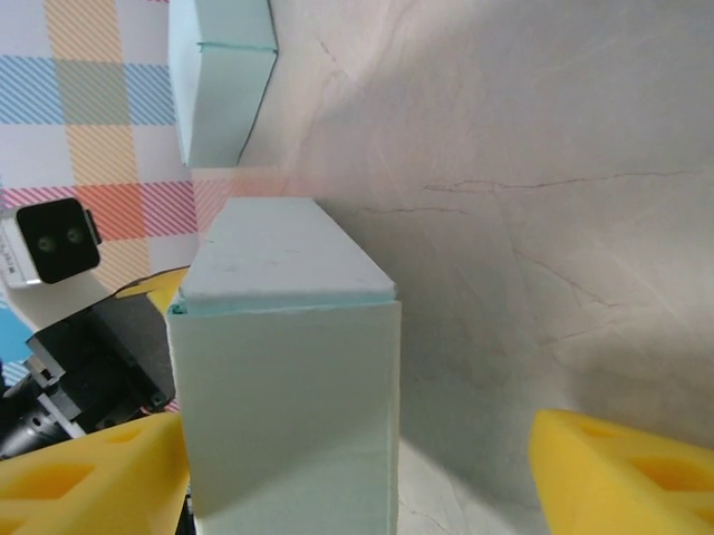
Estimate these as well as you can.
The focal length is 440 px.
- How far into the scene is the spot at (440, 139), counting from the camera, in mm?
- It's 128 mm away.
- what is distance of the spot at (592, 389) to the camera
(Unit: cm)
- 9.2 cm.
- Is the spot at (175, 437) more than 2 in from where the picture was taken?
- Yes
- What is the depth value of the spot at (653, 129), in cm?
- About 7.5 cm from the camera.
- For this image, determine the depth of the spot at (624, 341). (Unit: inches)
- The depth is 3.3 in.
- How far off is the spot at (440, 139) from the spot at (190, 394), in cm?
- I'd say 9.5 cm.
